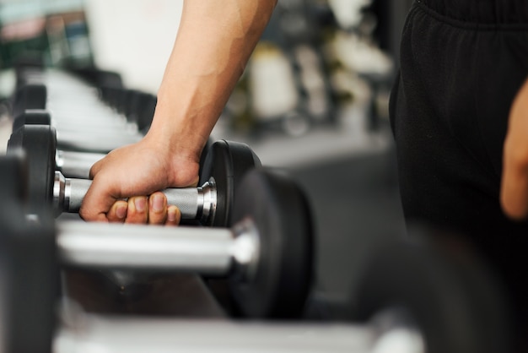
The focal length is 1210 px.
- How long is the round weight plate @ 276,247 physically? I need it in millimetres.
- about 124 mm
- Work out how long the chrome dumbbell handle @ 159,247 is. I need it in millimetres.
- about 174 mm
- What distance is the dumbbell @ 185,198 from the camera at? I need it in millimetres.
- about 1393 mm
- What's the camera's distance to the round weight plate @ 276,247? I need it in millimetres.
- about 1040 mm
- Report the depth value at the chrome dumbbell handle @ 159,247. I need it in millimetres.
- about 1036 mm
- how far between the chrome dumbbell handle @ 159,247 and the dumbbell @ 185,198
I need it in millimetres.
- about 359 mm
